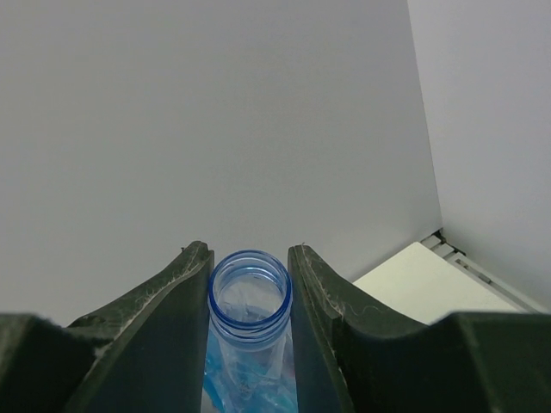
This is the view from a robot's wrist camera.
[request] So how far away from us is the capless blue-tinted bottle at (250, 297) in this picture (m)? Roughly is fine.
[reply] 0.14
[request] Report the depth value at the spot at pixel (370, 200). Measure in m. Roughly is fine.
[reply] 0.59
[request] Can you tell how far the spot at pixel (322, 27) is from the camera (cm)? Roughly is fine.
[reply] 44
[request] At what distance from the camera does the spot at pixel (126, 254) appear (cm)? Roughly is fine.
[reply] 47
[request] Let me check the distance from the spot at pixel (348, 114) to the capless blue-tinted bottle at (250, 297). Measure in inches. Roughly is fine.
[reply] 16
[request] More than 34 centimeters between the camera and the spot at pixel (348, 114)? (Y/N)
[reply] Y
